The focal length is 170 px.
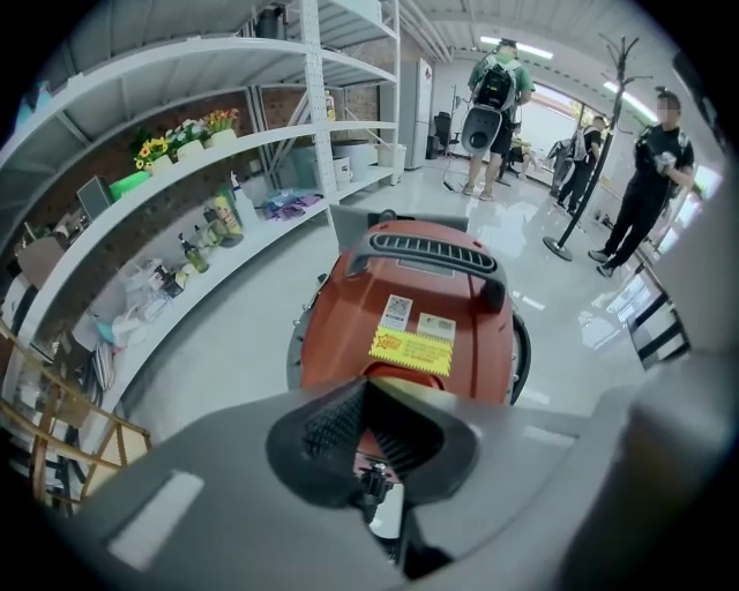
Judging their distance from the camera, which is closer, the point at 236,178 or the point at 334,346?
the point at 334,346

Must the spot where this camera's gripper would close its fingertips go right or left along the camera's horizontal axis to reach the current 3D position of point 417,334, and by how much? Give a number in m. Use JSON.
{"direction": "right", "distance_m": 0.031}

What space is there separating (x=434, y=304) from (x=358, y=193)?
164.2 cm

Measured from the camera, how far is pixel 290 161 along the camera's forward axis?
1.015 meters

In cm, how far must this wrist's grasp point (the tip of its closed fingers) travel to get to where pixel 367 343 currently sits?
3.3

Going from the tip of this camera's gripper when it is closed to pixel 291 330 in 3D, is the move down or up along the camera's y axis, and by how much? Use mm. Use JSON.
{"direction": "down", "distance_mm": 73}

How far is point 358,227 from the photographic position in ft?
1.077

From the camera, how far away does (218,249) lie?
0.654 m

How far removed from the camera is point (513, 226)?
3.711 ft

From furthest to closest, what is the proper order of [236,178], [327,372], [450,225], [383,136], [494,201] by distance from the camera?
1. [383,136]
2. [494,201]
3. [236,178]
4. [450,225]
5. [327,372]

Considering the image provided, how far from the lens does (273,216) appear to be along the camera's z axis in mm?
808

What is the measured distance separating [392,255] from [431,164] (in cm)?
345.2

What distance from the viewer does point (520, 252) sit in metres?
0.907

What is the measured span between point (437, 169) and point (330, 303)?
123.31 inches

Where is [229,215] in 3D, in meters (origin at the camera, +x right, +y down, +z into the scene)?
(-0.675, -0.396, 0.665)

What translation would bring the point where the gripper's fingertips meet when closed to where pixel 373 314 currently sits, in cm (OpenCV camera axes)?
(-0.4, -3.9, 3.6)

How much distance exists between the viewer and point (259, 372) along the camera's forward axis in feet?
1.709

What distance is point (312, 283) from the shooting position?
763 mm

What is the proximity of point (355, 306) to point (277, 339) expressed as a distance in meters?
0.572

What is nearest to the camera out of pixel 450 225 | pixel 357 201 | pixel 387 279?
pixel 387 279

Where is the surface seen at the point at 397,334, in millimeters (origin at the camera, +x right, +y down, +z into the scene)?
(23, 30, 139)

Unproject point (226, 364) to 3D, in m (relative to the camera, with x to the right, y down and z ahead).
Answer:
(-0.532, 0.252, 0.525)

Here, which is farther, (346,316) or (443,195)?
(443,195)

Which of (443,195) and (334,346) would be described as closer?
(334,346)

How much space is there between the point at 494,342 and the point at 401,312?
0.088 metres

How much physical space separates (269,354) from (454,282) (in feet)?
2.080

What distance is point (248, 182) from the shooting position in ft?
3.138
